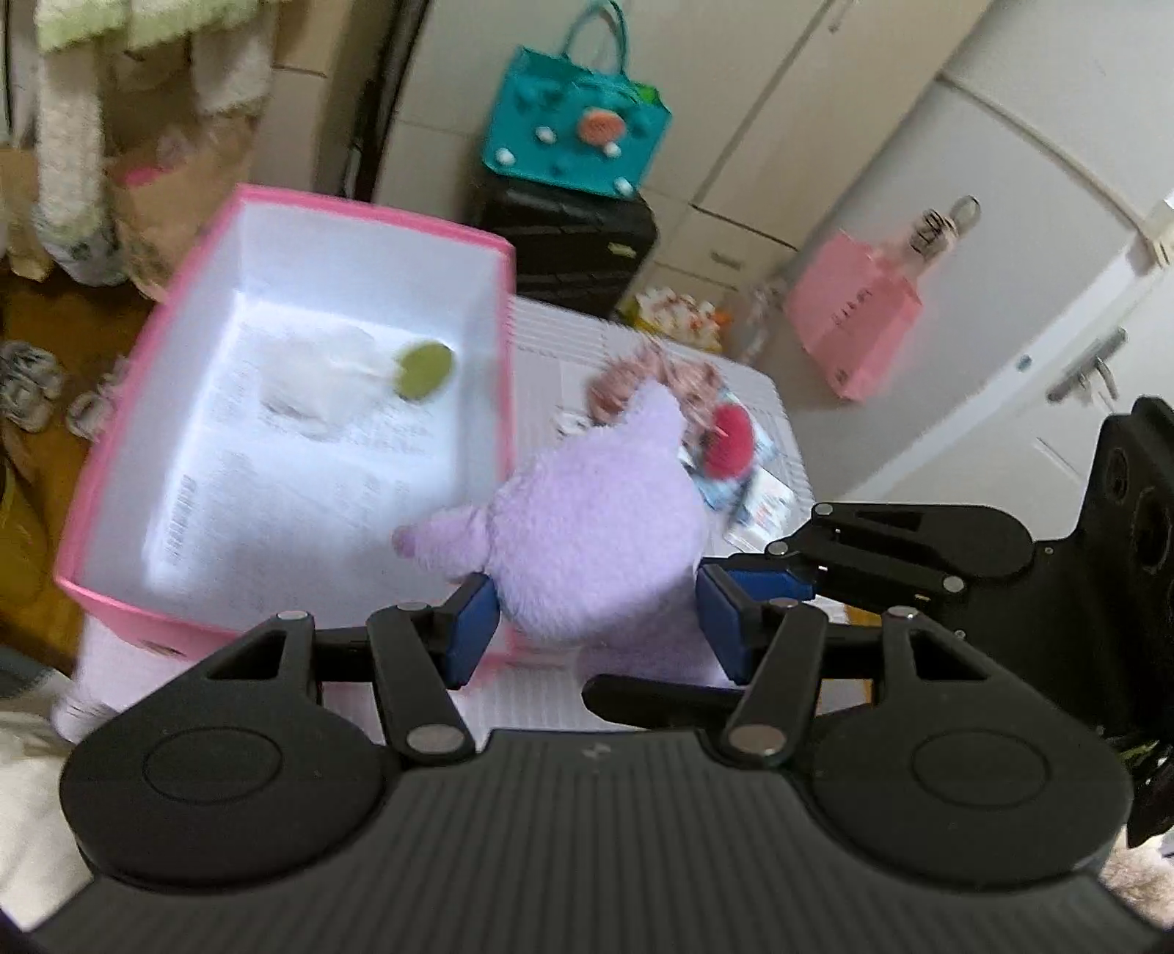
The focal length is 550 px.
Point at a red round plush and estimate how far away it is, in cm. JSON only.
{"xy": [731, 435], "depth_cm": 43.4}
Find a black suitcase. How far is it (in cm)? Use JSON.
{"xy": [580, 246], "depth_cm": 94.6}
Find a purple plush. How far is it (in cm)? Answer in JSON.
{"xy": [588, 544], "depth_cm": 14.1}
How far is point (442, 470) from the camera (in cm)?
35.7
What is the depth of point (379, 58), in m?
0.94
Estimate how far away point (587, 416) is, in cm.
45.0
